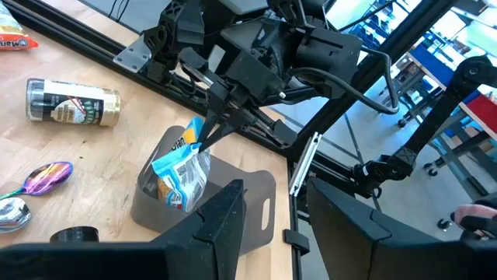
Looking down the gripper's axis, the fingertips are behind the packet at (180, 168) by 0.170m.
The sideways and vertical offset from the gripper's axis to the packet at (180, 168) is 0.093m left and 0.074m down.
